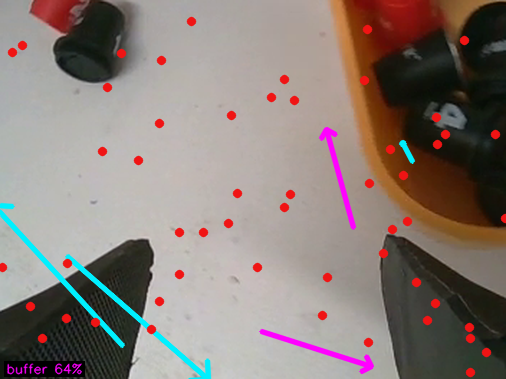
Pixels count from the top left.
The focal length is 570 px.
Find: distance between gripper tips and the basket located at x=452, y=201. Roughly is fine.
Around 15 cm.
